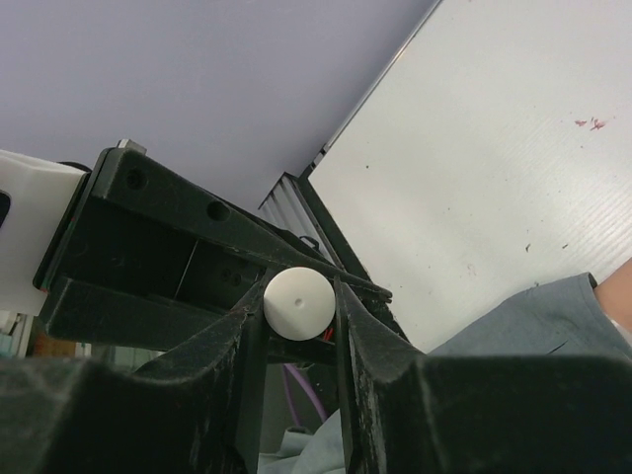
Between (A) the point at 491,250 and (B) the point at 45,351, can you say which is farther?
(B) the point at 45,351

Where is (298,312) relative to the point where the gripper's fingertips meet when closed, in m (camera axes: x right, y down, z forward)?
(0.000, 0.003, -0.027)

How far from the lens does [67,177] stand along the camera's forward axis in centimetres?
15.1

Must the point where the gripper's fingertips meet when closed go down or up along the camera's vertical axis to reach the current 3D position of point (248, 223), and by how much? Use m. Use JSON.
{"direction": "up", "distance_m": 0.026}

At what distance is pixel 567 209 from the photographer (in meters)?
0.356

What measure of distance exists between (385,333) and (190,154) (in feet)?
1.995

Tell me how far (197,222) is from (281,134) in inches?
21.39

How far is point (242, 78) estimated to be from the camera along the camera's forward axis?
58.2cm

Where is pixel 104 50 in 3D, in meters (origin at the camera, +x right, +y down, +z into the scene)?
(-0.277, -0.243, 0.494)

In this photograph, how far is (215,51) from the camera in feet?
1.786

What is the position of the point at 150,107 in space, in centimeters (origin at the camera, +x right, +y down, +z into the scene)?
(-24.5, -19.2, 56.1)

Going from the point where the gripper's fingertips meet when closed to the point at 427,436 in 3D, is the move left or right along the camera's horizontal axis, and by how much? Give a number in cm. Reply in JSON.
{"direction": "right", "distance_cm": 1.7}

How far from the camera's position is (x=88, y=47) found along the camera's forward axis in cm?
48.5

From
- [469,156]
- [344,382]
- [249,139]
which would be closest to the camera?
[344,382]

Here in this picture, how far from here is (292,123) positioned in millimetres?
662

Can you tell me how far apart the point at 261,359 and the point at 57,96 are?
0.562 meters

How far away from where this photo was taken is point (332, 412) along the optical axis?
48.9cm

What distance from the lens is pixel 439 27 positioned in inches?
21.39

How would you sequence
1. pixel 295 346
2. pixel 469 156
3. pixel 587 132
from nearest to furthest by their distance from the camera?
pixel 295 346, pixel 587 132, pixel 469 156

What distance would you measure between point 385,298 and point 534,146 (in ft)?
1.061

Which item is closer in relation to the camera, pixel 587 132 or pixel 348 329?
pixel 348 329

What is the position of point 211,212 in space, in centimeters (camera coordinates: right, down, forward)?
(-4.4, -1.1, 16.0)

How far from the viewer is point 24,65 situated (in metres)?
0.472

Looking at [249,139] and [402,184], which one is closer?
[402,184]

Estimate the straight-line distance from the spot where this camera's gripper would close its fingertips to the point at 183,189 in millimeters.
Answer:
62

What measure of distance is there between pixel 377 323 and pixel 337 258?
0.461m

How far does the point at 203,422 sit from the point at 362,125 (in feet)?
1.951
